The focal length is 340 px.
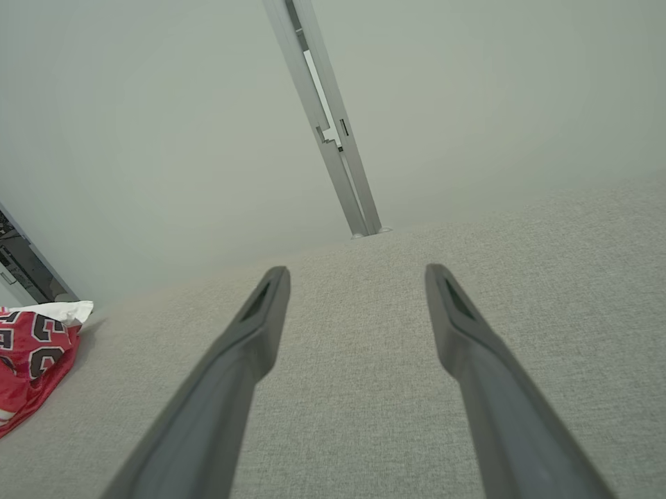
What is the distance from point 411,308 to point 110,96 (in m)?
0.835

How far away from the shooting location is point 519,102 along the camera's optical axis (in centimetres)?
62.9

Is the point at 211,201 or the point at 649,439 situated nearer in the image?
the point at 649,439

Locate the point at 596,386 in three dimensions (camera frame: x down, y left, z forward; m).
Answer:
(0.086, -0.164, 0.204)

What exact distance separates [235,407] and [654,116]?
0.857 metres

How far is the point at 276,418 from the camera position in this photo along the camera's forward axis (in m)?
0.270

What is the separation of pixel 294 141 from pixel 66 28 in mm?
538

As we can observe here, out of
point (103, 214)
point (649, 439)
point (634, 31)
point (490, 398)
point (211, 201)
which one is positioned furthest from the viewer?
point (103, 214)

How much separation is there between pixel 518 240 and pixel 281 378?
0.278 metres

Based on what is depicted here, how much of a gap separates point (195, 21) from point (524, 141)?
2.253 feet

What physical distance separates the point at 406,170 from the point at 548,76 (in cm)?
30.6

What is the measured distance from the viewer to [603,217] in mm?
347

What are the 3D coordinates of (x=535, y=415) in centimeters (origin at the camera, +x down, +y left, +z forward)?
(3.0, -3.7, 6.0)

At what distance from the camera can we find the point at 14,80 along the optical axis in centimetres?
80.0

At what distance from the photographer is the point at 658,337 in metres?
0.213

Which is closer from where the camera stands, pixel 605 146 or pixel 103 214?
pixel 605 146

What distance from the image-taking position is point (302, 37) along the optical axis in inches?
25.76

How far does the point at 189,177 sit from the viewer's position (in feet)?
2.767

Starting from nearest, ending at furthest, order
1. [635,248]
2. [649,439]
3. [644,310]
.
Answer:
[649,439] < [644,310] < [635,248]

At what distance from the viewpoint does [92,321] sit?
60.9cm

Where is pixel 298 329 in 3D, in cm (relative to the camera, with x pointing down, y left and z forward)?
(8.3, 3.5, 35.3)

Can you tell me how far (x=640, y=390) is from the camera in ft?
0.631

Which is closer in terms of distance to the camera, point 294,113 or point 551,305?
point 551,305
